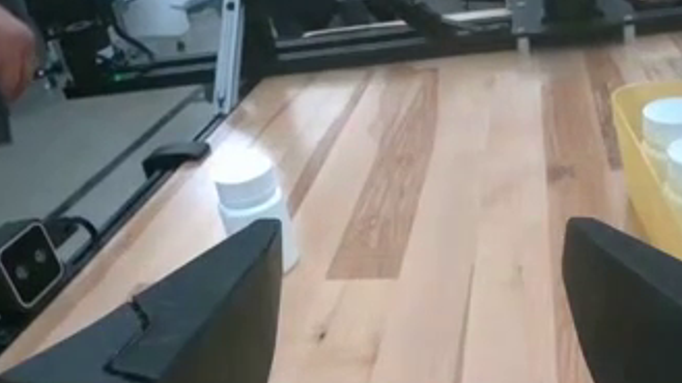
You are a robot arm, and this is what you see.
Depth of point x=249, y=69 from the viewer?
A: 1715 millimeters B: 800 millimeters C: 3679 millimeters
B
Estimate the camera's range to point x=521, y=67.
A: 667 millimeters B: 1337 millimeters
A
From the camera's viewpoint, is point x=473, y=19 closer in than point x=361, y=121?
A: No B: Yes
A
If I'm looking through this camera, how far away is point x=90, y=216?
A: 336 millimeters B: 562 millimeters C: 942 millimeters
B
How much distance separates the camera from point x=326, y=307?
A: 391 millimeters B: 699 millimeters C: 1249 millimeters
A
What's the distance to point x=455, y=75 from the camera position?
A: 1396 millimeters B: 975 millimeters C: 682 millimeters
C
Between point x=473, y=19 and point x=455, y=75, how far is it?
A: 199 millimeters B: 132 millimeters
B
